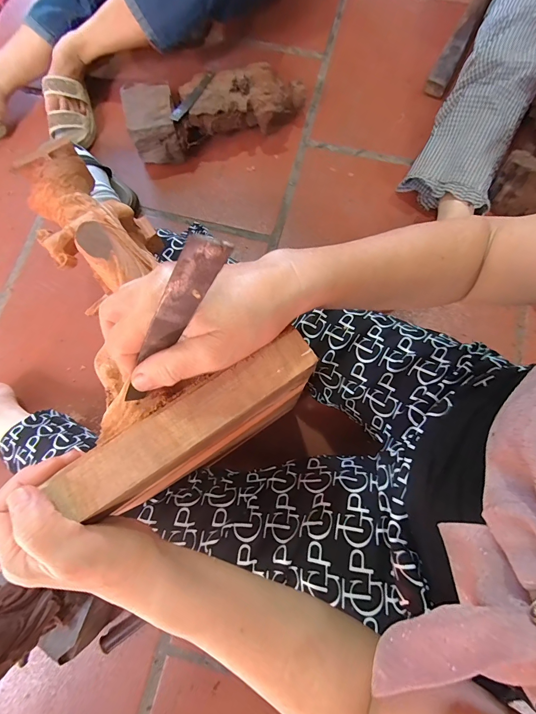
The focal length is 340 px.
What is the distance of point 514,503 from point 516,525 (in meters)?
0.012

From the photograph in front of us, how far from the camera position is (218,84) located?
700 mm

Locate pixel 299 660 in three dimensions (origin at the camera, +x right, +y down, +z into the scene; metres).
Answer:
(0.022, 0.216, 0.239)

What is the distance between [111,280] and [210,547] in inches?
12.24

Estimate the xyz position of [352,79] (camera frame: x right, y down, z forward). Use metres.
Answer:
(0.203, -0.667, 0.807)

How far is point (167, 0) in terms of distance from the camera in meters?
0.617

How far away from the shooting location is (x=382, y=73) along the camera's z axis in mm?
808

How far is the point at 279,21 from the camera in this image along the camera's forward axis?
885 mm

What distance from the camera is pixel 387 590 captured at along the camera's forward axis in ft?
1.147

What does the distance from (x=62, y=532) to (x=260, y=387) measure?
14.4 cm

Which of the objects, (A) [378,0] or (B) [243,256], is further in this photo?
(A) [378,0]

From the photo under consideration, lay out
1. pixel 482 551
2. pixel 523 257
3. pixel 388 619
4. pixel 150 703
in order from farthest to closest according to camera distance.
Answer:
pixel 150 703, pixel 388 619, pixel 523 257, pixel 482 551

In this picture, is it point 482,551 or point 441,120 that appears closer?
point 482,551

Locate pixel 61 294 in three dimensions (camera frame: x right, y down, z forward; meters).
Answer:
(-0.420, -0.126, 0.681)

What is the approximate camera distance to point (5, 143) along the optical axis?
2.575ft

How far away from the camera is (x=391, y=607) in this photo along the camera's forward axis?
13.54 inches

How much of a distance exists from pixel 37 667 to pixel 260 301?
0.745 meters

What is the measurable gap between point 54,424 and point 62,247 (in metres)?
0.301

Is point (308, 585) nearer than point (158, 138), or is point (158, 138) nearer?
point (308, 585)

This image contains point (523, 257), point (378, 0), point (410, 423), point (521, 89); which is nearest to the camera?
point (523, 257)

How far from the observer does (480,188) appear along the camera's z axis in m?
0.670

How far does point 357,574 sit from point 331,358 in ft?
0.848

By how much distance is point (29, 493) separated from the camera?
0.656 ft
